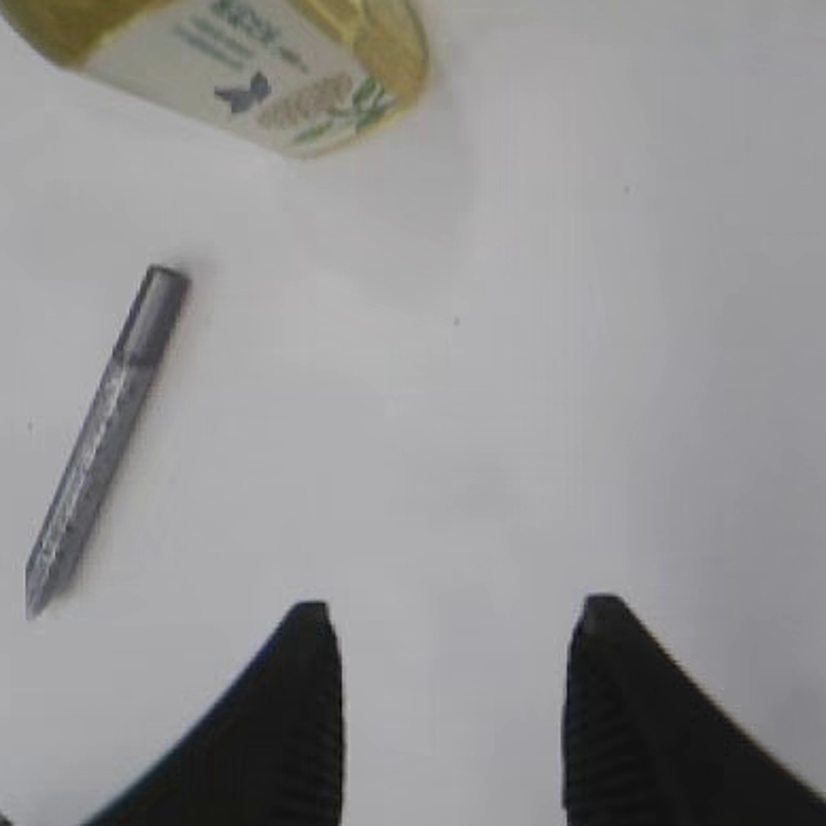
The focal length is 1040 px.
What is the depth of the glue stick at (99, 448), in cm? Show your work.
Physical span ≈ 12.9 cm
Endpoints: (32, 616), (173, 267)
Apparent span = √((173 - 32)² + (616 - 267)²) = 376 px
Depth = focal length × physical span / apparent span = 1040 × 12.9 / 376 = 35.7 cm
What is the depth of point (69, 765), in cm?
36.8
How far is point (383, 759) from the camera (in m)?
0.335
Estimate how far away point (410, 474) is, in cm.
32.9
